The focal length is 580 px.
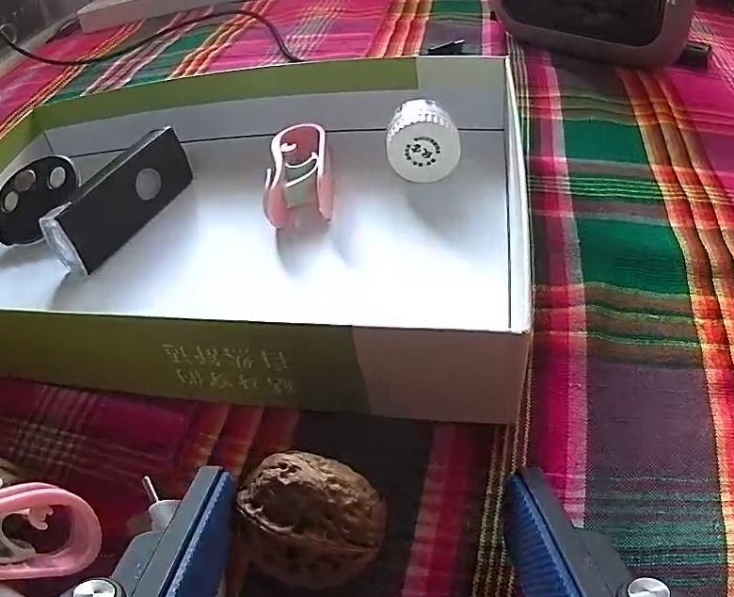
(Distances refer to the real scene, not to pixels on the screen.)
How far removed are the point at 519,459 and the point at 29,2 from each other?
73.9 cm

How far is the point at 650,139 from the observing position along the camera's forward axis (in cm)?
22.8

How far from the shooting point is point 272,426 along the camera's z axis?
0.493ft

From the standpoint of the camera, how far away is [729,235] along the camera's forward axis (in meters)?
0.18

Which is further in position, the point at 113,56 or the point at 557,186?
the point at 113,56

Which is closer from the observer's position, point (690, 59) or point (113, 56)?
point (690, 59)

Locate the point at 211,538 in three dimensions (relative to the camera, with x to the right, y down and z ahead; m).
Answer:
(-0.028, 0.043, 0.095)

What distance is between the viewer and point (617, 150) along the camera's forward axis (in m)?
0.22

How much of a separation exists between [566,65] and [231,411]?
0.827ft

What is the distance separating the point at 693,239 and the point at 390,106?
5.21 inches

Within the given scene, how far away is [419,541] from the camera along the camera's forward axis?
0.404 ft

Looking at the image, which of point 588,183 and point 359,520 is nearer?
point 359,520

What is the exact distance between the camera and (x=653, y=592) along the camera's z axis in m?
0.07

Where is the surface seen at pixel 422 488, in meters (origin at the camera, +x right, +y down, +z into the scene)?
(0.013, 0.045, 0.133)

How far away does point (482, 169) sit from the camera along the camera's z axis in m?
0.22

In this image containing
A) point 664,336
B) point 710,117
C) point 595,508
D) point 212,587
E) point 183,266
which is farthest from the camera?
point 710,117

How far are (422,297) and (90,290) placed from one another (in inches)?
4.77

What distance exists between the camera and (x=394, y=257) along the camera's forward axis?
7.38 inches

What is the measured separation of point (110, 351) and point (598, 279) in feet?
0.48

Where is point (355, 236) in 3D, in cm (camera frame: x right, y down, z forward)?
(-0.4, -2.1, 19.8)

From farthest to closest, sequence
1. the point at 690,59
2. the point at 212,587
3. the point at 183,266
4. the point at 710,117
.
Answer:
the point at 690,59 > the point at 710,117 > the point at 183,266 > the point at 212,587

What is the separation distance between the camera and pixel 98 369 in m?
0.15

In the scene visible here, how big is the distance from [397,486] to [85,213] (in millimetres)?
148
